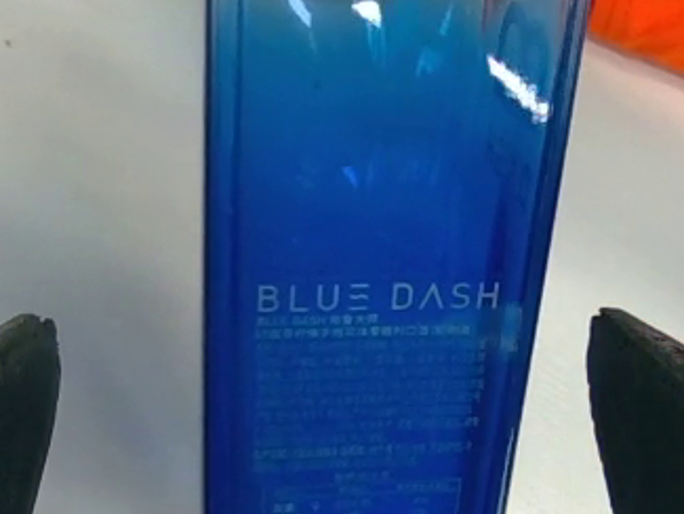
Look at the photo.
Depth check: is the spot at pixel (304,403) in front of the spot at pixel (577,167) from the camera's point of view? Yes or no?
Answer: Yes
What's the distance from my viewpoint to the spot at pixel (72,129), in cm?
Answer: 34.6
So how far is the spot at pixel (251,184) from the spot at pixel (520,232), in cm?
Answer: 4.2
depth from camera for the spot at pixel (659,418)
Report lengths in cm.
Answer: 11.8
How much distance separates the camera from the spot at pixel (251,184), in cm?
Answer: 13.3
